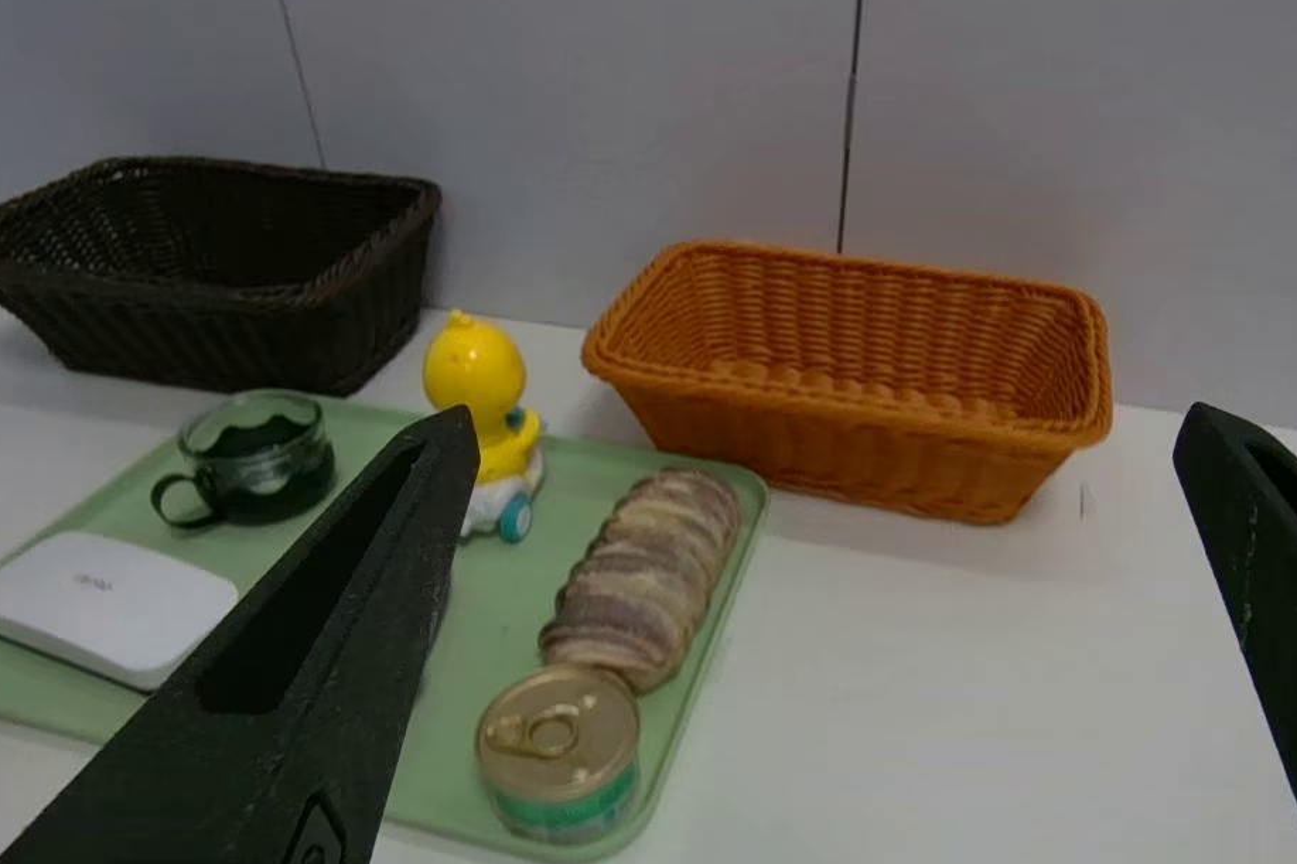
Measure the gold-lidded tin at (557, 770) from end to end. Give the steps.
True size ≈ 7.0 cm
Endpoints: (557, 666), (557, 843)
Apparent size = 843 - 666 = 177 px
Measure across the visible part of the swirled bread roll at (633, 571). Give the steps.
True size ≈ 6.3 cm
Endpoints: (588, 551), (707, 603)
Apparent size = √((707 - 588)² + (603 - 551)²) = 130 px
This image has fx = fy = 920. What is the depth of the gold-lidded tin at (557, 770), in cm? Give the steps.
Distance = focal length · true size / apparent size = 920 · 7.0 / 177 = 36.4 cm
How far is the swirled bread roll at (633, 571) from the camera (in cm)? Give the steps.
Distance = focal length · true size / apparent size = 920 · 6.3 / 130 = 44.6 cm
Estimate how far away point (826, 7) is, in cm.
55.4
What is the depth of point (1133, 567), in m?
0.515
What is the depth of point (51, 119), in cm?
74.1
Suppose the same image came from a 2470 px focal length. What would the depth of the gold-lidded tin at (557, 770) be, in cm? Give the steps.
Distance = focal length · true size / apparent size = 2470 · 7.0 / 177 = 97.7 cm
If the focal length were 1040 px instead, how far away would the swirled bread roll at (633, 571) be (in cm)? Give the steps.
Distance = focal length · true size / apparent size = 1040 · 6.3 / 130 = 50.4 cm
